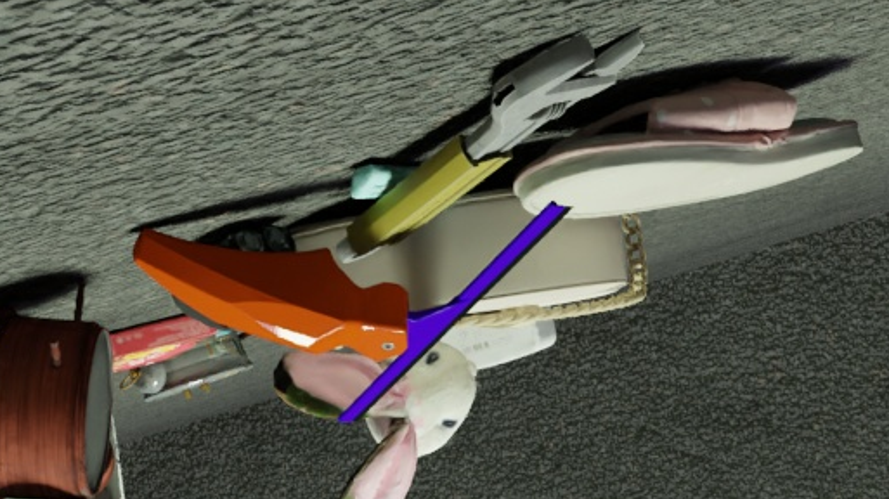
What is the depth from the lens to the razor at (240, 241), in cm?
95.4
